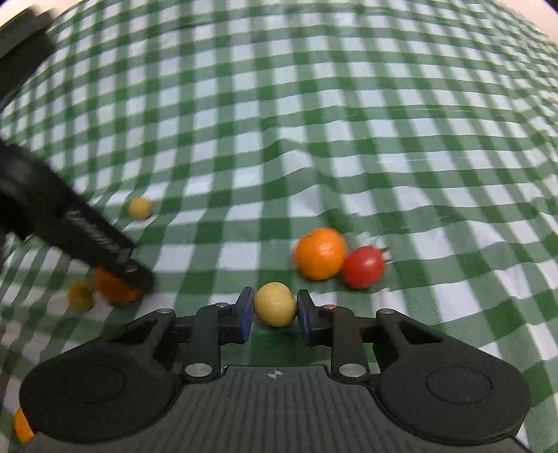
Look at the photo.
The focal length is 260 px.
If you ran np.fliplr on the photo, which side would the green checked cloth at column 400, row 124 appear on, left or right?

left

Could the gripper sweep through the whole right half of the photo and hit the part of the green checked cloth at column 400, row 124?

yes

